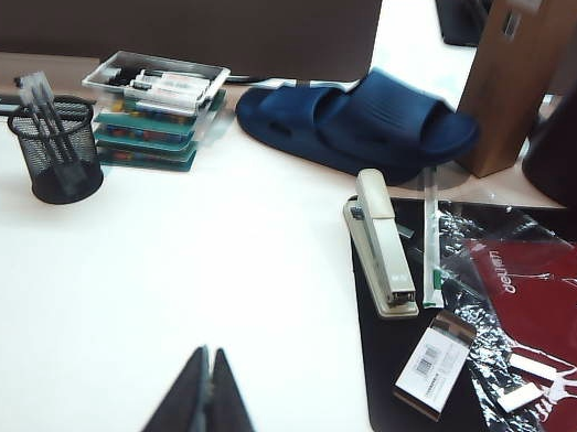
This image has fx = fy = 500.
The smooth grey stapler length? I'd say 0.151 m.
